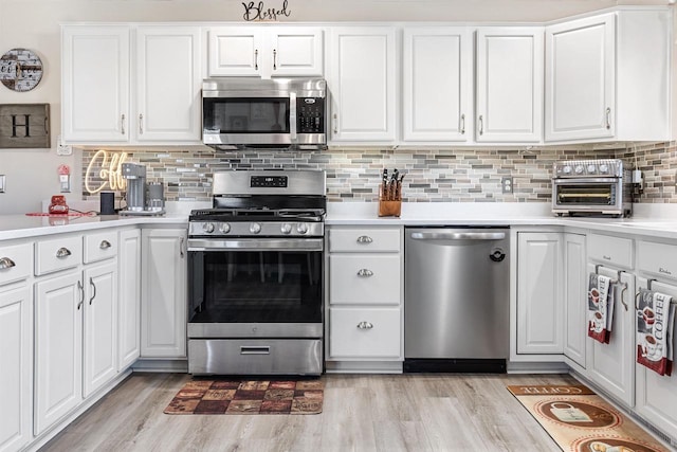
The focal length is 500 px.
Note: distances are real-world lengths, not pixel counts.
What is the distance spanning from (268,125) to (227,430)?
5.81 ft

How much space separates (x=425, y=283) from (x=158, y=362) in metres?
1.65

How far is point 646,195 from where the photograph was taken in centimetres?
309

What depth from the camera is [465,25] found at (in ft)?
10.5

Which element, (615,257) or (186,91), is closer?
(615,257)

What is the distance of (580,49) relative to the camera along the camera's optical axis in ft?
10.0

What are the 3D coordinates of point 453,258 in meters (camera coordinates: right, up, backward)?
(0.66, -0.19, -2.91)

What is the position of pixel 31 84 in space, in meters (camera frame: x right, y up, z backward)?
(-2.16, 1.00, -3.53)

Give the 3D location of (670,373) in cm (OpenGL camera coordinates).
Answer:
(126, -56, -192)

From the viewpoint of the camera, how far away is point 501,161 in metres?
3.53

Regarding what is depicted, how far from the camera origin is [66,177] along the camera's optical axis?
11.4ft

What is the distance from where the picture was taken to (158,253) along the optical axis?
2.92m

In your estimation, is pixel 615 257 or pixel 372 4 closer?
pixel 615 257

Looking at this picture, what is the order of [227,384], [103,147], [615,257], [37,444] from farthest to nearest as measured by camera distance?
[103,147], [227,384], [615,257], [37,444]

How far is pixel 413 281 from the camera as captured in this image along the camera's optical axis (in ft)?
9.58

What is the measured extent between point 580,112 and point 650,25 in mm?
596

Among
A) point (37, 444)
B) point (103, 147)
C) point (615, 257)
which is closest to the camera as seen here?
point (37, 444)

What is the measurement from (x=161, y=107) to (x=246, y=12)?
0.83 metres

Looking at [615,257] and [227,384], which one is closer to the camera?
[615,257]

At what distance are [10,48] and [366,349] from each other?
3213 mm

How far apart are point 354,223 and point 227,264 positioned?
767 millimetres

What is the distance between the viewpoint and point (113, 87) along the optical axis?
321cm

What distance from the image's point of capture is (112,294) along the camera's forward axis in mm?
2527
